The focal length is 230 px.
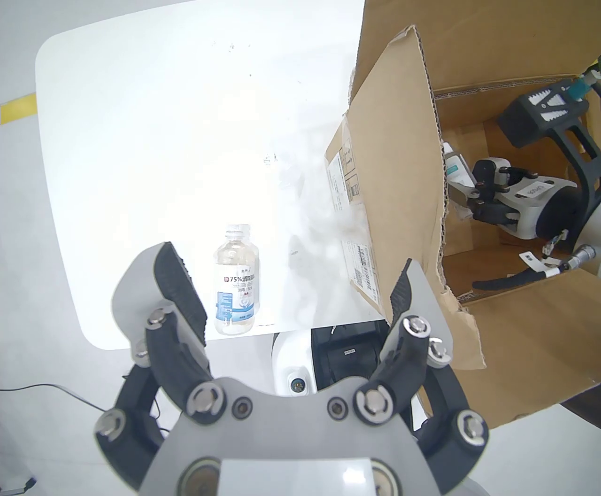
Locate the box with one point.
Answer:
(399, 188)

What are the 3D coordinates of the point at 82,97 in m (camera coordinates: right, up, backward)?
(-0.365, 0.266, -0.356)

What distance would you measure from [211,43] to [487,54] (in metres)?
0.395

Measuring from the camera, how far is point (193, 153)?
1.237ft

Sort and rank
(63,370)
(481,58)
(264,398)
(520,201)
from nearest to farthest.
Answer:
(264,398) → (481,58) → (520,201) → (63,370)

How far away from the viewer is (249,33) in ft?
1.162

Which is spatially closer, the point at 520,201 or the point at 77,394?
the point at 520,201

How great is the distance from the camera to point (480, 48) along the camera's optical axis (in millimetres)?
171

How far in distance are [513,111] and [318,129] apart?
271 millimetres

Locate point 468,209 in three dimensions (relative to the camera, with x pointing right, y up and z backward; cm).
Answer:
(24.2, 5.6, -29.8)

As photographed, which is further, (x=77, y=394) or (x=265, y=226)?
(x=77, y=394)

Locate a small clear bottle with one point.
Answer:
(235,282)

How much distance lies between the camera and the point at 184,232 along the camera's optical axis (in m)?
0.394

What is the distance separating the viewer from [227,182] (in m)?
0.386

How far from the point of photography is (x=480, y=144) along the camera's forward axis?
1.212ft

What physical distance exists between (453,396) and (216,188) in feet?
1.306

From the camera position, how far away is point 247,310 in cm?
33.1

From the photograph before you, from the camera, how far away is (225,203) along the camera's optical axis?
391 mm

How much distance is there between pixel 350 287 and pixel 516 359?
0.818ft
